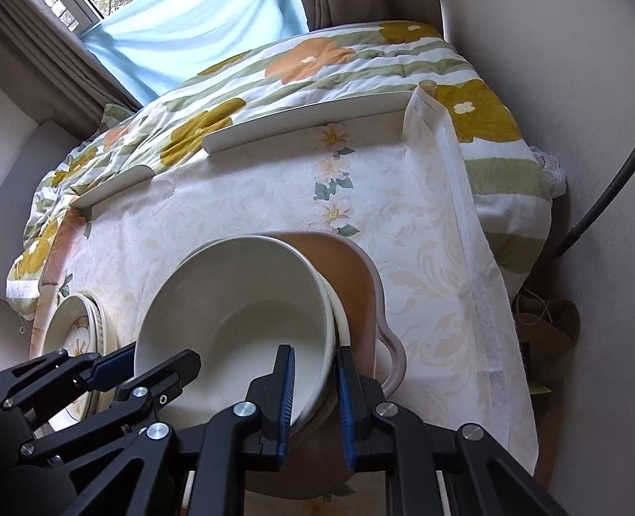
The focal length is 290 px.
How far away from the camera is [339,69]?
0.677 m

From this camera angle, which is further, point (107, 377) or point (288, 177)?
point (288, 177)

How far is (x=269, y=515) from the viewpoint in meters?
0.136

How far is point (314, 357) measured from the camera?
0.132 metres

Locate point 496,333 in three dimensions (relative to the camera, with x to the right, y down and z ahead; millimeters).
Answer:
(96, 38, 126)

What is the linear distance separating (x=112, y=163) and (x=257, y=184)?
0.980 metres

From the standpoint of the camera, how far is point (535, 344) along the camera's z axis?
533mm

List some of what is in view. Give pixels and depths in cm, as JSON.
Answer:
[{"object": "white bowl", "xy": [238, 319], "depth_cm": 15.8}, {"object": "brown dish", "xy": [353, 273], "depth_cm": 13.9}]

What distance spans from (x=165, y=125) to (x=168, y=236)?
824mm

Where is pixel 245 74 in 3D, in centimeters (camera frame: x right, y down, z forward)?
(-24.0, -63.9, 80.9)

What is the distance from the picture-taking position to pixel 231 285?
15.0cm

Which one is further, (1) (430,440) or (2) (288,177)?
(2) (288,177)

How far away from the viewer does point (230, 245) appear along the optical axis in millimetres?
135

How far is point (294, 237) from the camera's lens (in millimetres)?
164

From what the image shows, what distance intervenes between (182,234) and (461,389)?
0.294 m

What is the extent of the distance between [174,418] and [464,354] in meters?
0.176

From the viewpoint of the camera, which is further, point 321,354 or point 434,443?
point 321,354

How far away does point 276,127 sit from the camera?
28.9 centimetres
